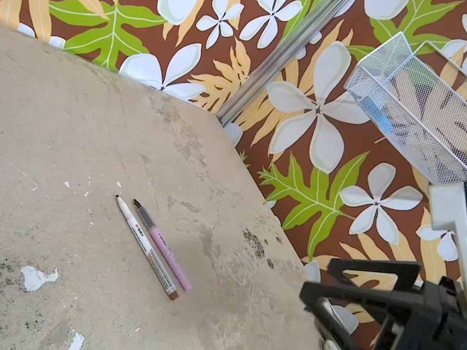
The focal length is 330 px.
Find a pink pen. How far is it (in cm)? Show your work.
Location: (141, 209)
Edges: (133, 199), (190, 290)
Size in the image = √((190 - 133)² + (290 - 199)²) = 107 px
Actual size ≈ 12.3 cm
Distance = focal length · actual size / size in the image = 330 · 12.3 / 107 = 37.9 cm
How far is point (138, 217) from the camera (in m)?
0.397
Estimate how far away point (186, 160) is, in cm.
56.6
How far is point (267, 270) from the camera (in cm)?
55.8
